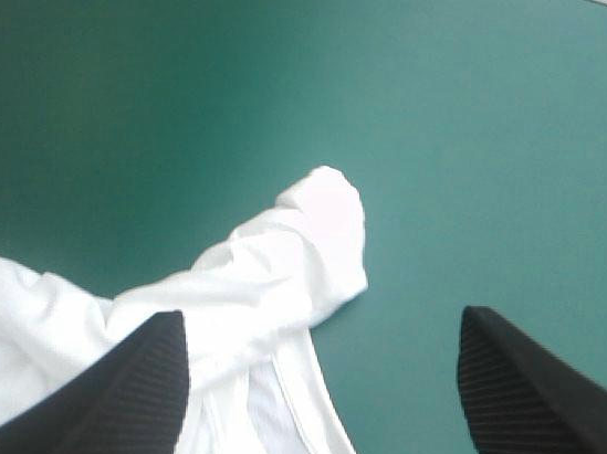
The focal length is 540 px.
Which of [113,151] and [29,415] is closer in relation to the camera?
[29,415]

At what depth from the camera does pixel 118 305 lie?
0.340 m

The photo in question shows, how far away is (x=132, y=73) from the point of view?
397 millimetres

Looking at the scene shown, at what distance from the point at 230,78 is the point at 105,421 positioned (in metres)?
0.344

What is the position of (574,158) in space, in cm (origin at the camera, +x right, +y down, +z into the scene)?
(19.0, -4.8, 38.2)

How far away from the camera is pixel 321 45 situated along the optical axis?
1.331 ft

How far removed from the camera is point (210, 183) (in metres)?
0.375

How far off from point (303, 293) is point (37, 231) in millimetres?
180

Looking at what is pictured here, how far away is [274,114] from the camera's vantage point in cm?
39.0

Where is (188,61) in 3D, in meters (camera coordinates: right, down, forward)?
(-0.085, -0.122, 0.401)

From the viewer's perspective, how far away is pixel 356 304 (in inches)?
13.95

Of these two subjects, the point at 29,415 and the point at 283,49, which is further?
the point at 283,49

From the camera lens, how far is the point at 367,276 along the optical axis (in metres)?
0.359

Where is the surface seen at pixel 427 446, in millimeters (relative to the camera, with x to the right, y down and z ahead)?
(74, 131, 333)

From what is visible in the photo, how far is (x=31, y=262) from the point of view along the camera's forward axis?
0.358 m

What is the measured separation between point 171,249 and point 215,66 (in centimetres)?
14.0

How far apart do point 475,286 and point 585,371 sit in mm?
82

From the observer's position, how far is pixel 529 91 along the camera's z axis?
1.299 feet

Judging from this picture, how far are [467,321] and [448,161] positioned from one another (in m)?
0.283

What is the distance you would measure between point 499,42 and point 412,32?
0.065 m
